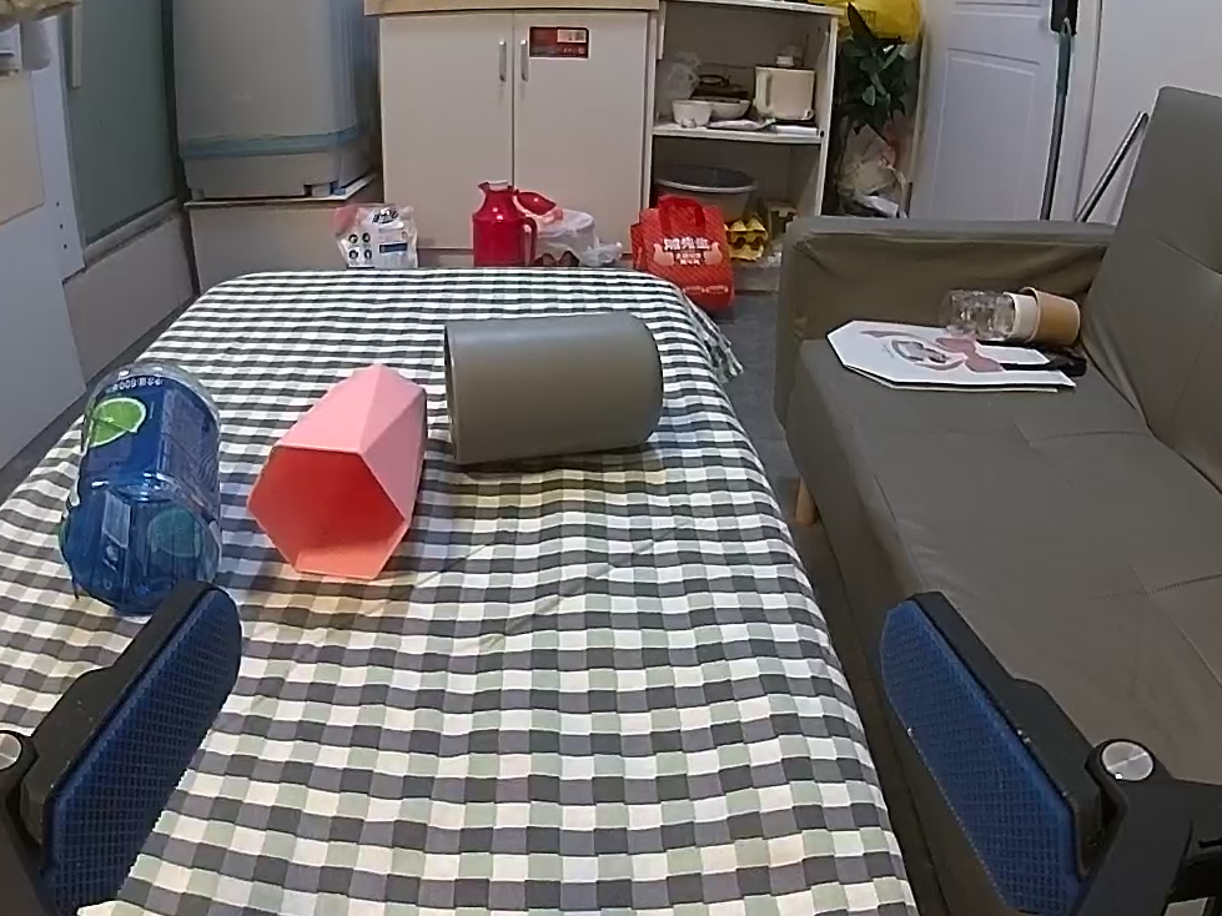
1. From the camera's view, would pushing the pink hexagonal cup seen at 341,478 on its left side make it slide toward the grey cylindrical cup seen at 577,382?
Yes
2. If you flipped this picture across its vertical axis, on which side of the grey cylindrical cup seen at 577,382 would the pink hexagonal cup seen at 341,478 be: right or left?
Right
